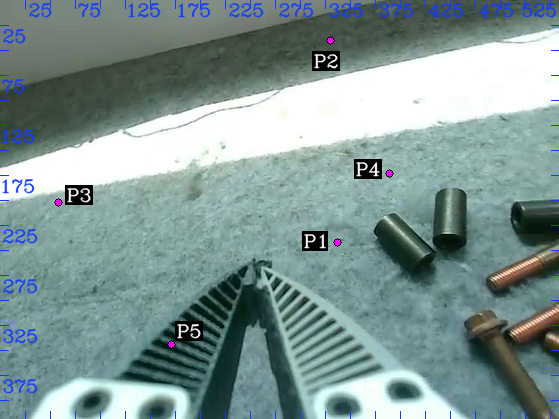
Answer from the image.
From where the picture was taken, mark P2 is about fifteen inches away.
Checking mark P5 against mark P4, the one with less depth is mark P5.
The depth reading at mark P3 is thirteen inches.
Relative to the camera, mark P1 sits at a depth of ten inches.
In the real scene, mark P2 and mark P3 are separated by eleven inches, point to point.
